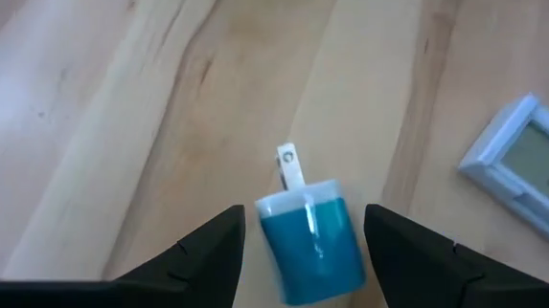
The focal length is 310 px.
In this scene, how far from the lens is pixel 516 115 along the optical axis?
0.368 feet

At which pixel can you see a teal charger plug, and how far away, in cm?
(311, 244), 9.2 cm

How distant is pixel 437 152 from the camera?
125 millimetres

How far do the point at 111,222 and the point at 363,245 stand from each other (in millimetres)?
99

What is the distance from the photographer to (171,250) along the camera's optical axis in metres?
0.070

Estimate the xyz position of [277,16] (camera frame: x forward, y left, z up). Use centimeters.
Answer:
(14.2, -0.1, 6.2)

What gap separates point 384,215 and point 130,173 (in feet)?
0.323

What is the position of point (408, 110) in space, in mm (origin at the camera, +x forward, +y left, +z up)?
(129, -56, 18)

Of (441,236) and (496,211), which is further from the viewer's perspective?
(496,211)

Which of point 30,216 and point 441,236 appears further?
point 30,216

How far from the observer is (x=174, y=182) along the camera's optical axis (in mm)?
125

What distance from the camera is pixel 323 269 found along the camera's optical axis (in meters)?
0.092

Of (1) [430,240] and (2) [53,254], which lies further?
(2) [53,254]

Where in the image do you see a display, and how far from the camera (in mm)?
(531, 173), 109 mm

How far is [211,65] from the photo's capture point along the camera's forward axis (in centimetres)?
13.7

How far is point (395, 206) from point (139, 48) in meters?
0.128

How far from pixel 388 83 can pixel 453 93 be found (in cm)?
2.8

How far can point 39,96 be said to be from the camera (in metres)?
0.136

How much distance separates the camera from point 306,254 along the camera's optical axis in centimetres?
9.2
